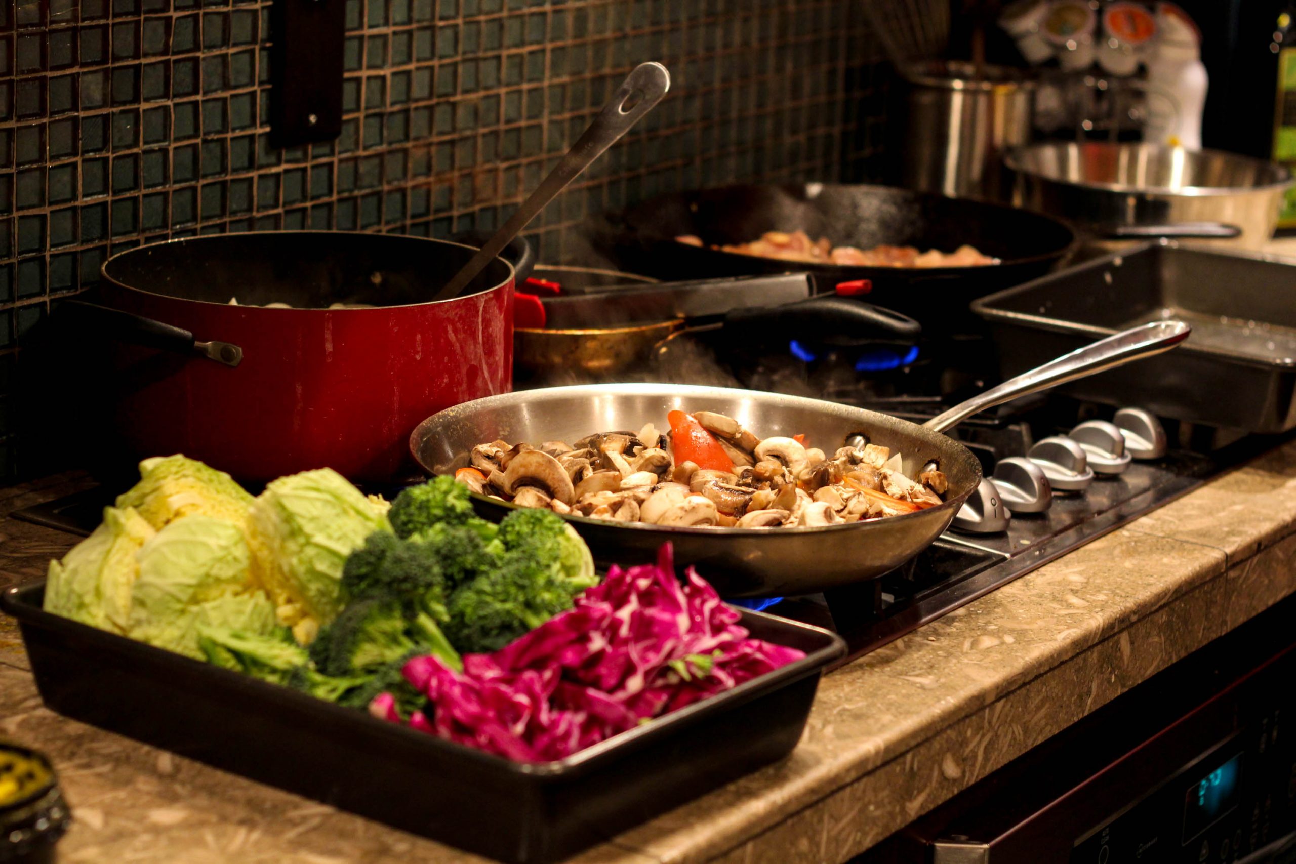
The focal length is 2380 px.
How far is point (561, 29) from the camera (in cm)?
183.8
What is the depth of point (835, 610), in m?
1.34
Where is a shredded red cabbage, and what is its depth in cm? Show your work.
Pixel: (591, 667)
Edges: (373, 714), (801, 652)
Span in the image = √((801 - 373)² + (714 - 652)²) = 432 px
Actual span ≈ 20.0 cm
Distance from the camera = focal length × actual span / span in the image = 2380 × 20.0 / 432 = 110.2 cm
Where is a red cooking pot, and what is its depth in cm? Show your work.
Pixel: (301, 348)
Edges: (114, 357), (511, 337)
Span in the image = √((511 - 114)² + (357 - 337)²) = 398 px
Actual span ≈ 22.6 cm
Distance from the camera = focal length × actual span / span in the image = 2380 × 22.6 / 398 = 135.1 cm
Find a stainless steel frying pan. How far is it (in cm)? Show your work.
Pixel: (766, 418)
Edges: (429, 470), (1187, 334)
Span in the image = √((1187 - 429)² + (470 - 334)²) = 770 px
Actual span ≈ 44.4 cm
Distance from the camera = focal length × actual span / span in the image = 2380 × 44.4 / 770 = 137.2 cm
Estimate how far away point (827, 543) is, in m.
1.23
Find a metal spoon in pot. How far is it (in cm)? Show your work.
Pixel: (573, 162)
Edges: (441, 299), (664, 66)
Span in the image = √((664 - 441)² + (299 - 66)²) = 323 px
Actual span ≈ 19.0 cm
Distance from the camera = focal length × actual span / span in the image = 2380 × 19.0 / 323 = 140.0 cm
